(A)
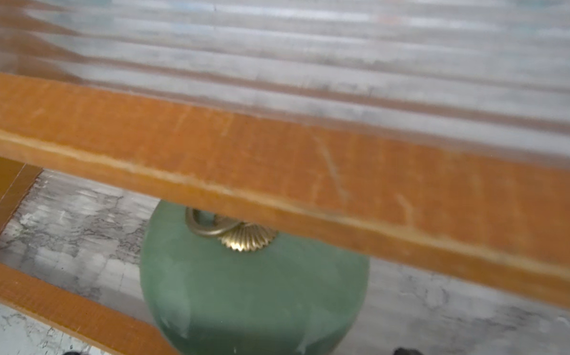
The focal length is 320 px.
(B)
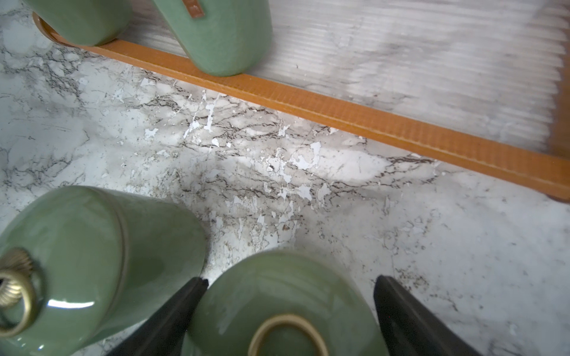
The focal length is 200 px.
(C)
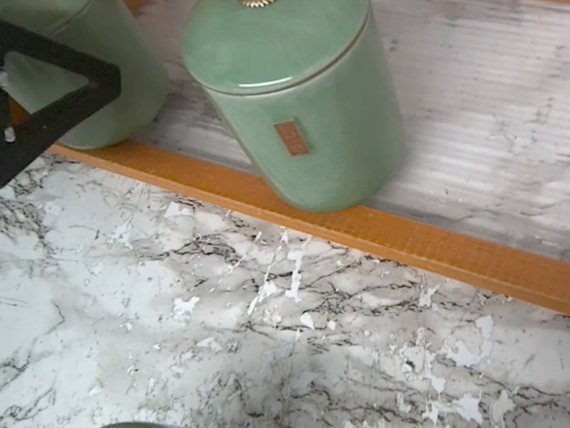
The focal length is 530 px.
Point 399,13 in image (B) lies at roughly 180 mm from the camera.
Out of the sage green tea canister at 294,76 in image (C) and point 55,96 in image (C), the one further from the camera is point 55,96 in image (C).
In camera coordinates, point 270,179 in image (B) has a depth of 165 mm.
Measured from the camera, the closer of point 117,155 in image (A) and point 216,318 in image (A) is point 117,155 in image (A).
